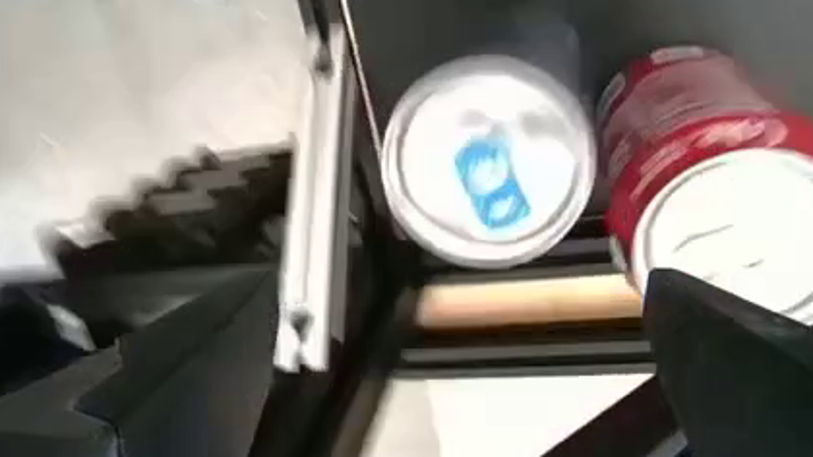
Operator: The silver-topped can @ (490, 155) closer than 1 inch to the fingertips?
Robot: Nope
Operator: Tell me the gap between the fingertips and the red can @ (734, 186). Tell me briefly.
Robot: 3.5 inches in a straight line.
